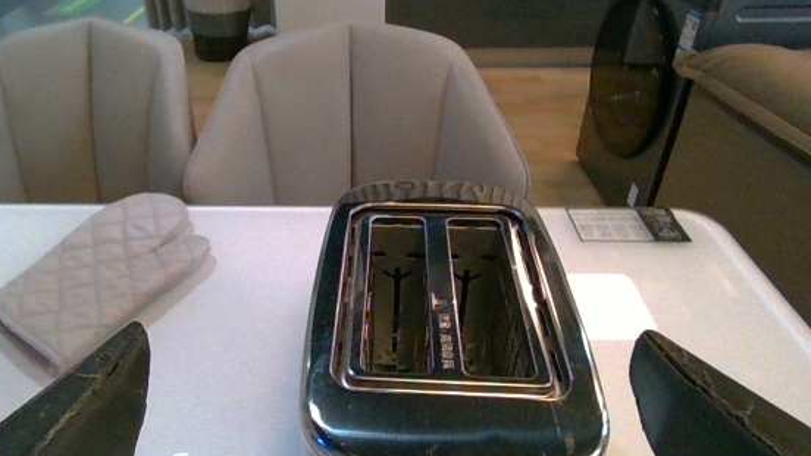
Is the toaster located at column 459, row 411 to the gripper's left or to its right?
right
How far forward, along the gripper's axis, is the toaster located at column 459, row 411 from the tips of the jaws? Report lengths in centimeters. Digits only.
11.4
